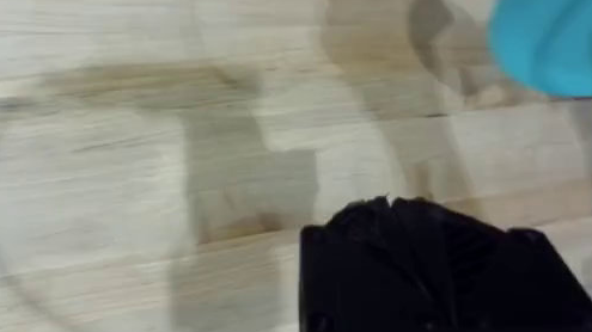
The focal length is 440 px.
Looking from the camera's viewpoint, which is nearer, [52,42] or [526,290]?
[526,290]

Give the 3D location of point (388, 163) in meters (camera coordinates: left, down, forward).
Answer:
(-0.091, -0.003, 0.433)

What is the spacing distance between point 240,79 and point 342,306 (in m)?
0.29

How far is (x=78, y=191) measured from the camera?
0.35 metres

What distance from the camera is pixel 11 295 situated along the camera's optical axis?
340 millimetres

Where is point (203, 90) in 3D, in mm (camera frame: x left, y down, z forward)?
(79, -65, 374)

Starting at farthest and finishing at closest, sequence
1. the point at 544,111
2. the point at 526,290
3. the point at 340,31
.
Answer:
the point at 544,111 → the point at 340,31 → the point at 526,290

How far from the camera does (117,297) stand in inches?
14.32

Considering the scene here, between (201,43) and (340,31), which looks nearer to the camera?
(201,43)

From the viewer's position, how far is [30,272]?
34.3cm

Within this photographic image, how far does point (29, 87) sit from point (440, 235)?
12.67 inches

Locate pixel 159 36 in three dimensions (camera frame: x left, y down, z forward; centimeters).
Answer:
(11.3, -10.7, 36.1)

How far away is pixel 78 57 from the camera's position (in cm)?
34.3

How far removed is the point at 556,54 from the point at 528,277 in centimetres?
23.2

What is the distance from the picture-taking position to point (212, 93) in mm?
377

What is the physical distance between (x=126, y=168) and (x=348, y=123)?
0.20m

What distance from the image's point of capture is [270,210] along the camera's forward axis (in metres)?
0.40

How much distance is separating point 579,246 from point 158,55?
0.51 meters

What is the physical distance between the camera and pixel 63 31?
0.34 metres

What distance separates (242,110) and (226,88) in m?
0.02

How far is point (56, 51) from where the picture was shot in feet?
1.11

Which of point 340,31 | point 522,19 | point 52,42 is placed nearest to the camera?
point 522,19
